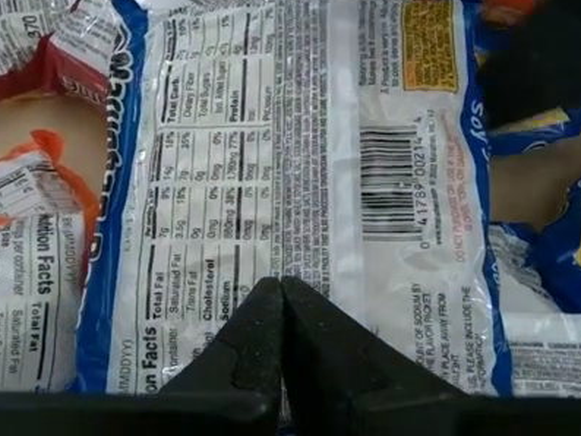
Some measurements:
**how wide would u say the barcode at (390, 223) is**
1.4 centimetres

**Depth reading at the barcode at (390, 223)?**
12.5 centimetres

